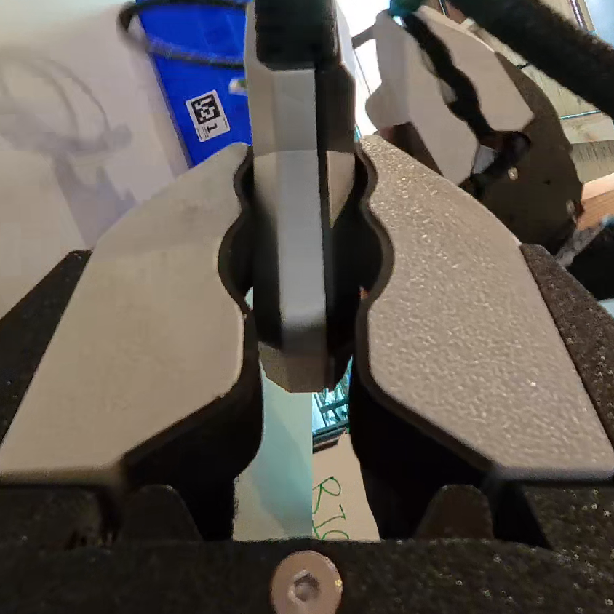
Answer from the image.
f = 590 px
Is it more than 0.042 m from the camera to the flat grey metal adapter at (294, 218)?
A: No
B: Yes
B: Yes

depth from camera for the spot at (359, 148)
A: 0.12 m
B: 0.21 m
A: 0.12 m

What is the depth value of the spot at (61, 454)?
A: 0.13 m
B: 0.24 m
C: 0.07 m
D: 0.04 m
C: 0.07 m

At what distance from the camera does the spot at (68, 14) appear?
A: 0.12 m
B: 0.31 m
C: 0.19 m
B: 0.31 m

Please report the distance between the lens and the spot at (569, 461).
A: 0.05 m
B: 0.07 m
B: 0.07 m

